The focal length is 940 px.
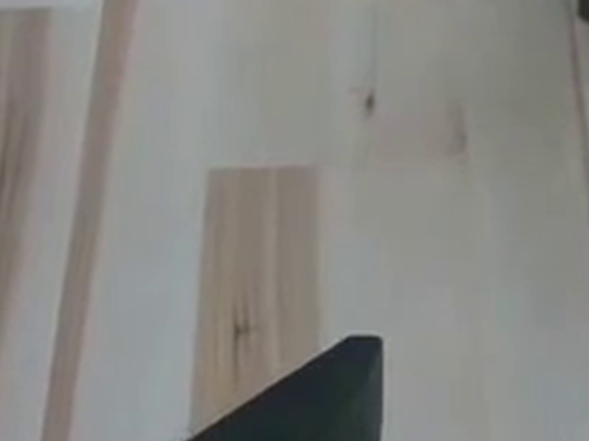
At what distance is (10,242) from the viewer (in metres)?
0.335

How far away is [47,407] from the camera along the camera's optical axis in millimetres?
306

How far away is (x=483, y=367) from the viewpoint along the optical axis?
0.290m

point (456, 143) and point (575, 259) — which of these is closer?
point (575, 259)

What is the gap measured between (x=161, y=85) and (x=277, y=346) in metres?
0.111

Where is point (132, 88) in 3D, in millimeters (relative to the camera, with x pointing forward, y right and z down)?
(358, -56, -48)

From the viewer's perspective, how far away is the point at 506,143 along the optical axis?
325 mm

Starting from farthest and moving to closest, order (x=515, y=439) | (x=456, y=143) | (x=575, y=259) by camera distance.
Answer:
(x=456, y=143)
(x=575, y=259)
(x=515, y=439)

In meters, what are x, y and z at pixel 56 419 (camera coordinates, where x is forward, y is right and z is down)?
(0.304, -0.070, 0.060)

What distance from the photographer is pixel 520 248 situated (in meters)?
0.307

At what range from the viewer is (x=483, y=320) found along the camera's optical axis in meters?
0.297

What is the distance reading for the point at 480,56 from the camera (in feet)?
1.128

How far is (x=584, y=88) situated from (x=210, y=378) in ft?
0.543

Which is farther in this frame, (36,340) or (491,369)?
(36,340)

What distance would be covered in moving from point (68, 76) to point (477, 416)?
0.636 ft

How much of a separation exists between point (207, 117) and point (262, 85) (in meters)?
0.023

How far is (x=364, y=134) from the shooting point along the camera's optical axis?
335mm

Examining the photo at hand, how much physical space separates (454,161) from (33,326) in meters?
0.147

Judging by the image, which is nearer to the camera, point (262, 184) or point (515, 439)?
point (515, 439)

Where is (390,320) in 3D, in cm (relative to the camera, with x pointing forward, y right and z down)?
(30.2, 3.2, 3.2)

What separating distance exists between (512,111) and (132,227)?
13.7 cm

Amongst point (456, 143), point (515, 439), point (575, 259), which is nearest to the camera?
point (515, 439)

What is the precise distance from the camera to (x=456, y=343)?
29.5cm
